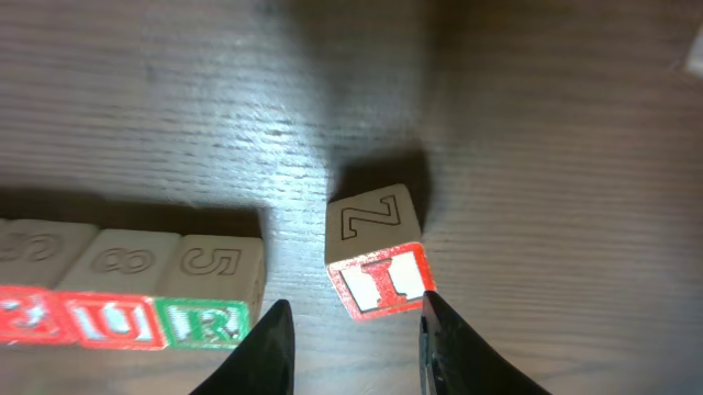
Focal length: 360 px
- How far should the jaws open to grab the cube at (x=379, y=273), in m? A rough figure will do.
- 0.03 m
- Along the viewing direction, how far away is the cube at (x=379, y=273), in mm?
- 111 mm
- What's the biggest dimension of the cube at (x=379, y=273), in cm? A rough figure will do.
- 4 cm
